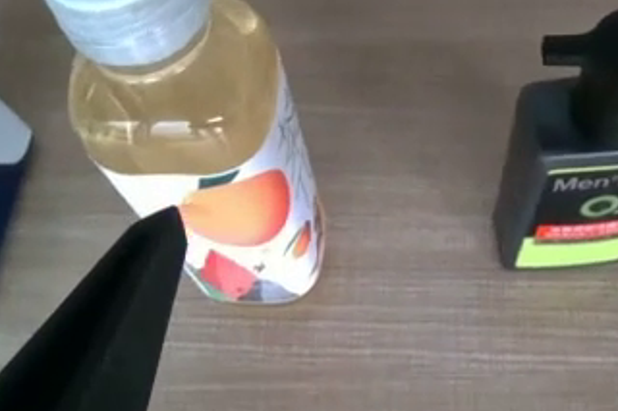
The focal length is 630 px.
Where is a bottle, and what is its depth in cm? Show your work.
Position in the image: (182, 114)
Edge pixels: (82, 137), (284, 79)
Apparent span = √((284 − 82)² + (137 − 79)²) = 210 px
Physical span ≈ 6.0 cm
Depth = focal length × physical span ÷ apparent span = 630 × 6.0 ÷ 210 = 18.0 cm
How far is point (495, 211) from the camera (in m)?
0.299
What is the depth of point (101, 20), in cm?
14.2
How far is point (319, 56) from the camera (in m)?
0.353
